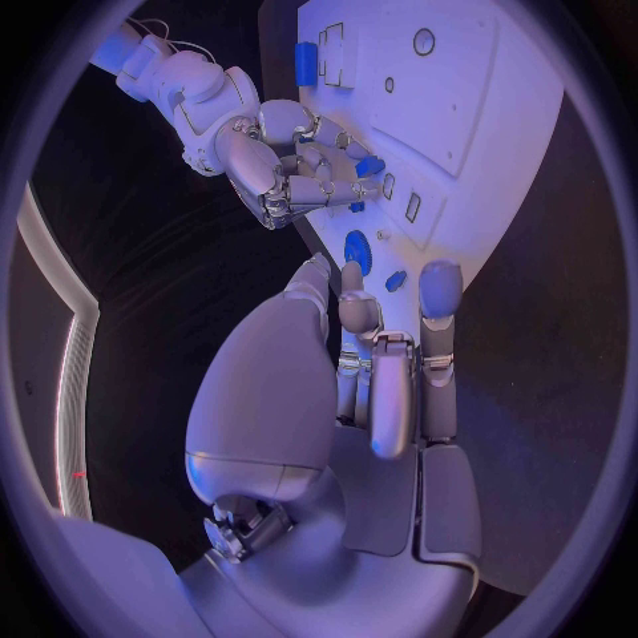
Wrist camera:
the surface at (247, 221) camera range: 101.6 centimetres.
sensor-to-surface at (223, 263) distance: 89.7 centimetres.
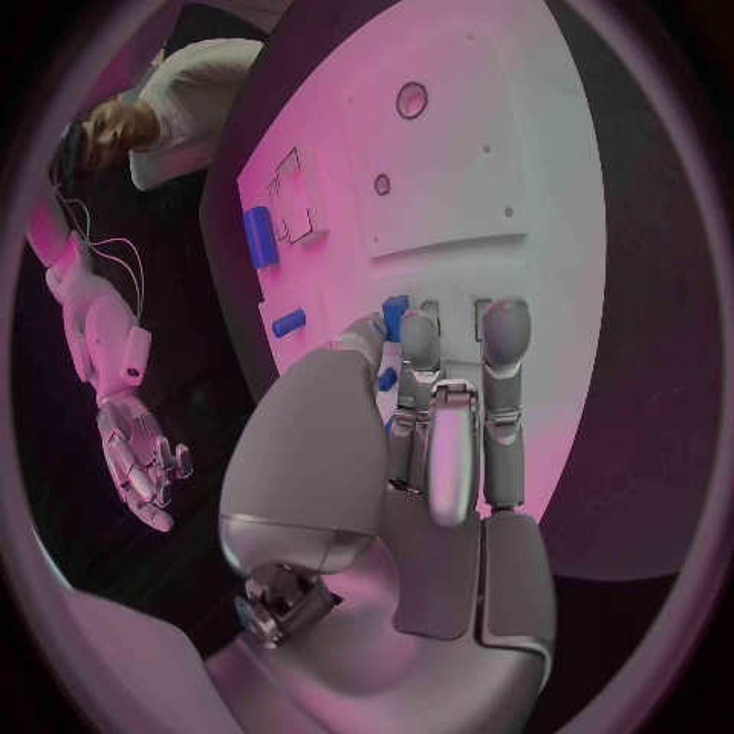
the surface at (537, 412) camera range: 11.4 centimetres.
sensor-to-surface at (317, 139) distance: 13.8 centimetres.
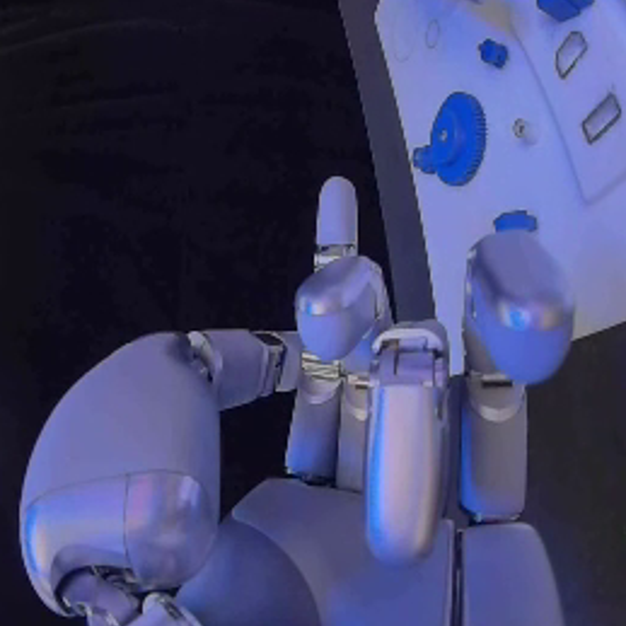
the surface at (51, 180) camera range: 64.1 centimetres.
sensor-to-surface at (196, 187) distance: 71.4 centimetres.
